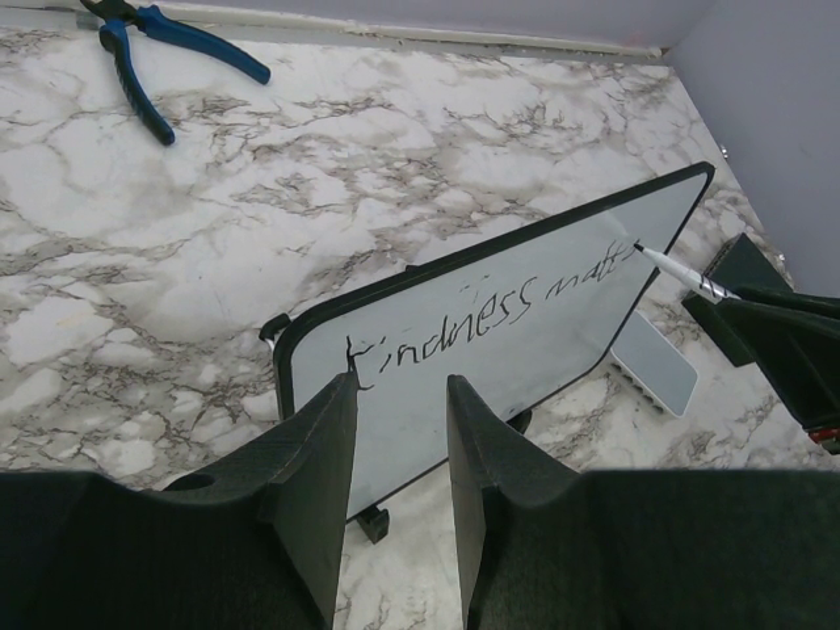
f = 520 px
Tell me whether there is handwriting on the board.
Yes, there is handwriting on the board.
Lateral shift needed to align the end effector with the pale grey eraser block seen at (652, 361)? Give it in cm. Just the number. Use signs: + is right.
+23.3
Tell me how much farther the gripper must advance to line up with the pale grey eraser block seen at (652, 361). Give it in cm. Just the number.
21.3
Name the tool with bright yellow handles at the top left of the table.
The tool at the top left is a pair of pliers, but its handles are blue, not yellow.
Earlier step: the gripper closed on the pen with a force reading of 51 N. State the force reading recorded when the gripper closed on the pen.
The recorded force reading was 51 N.
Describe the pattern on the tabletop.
White marble with grey-brown veins
